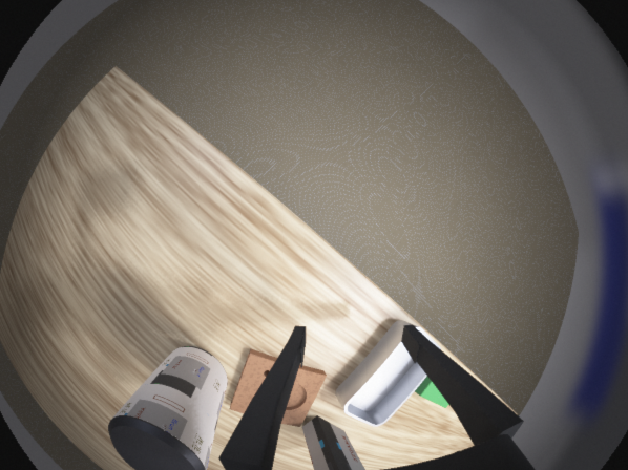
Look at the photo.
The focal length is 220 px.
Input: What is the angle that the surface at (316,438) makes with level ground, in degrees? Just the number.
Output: 90
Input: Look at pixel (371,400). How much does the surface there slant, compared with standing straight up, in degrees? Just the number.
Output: 90
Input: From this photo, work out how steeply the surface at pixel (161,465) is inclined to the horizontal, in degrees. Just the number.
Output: 0
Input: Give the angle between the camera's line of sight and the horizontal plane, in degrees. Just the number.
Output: 77
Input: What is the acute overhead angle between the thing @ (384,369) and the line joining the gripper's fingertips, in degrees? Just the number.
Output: 49
